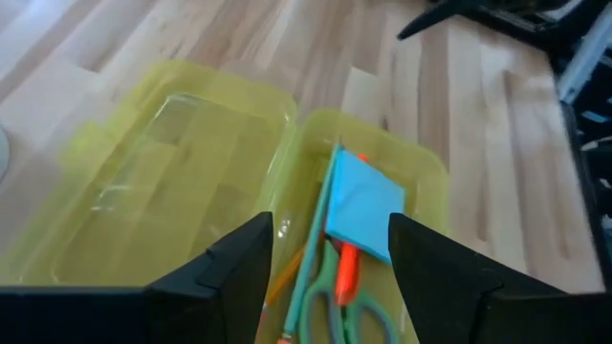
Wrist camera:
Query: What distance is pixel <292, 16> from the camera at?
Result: 37 cm
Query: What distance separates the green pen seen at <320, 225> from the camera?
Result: 26 cm
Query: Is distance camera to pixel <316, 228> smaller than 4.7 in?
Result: no
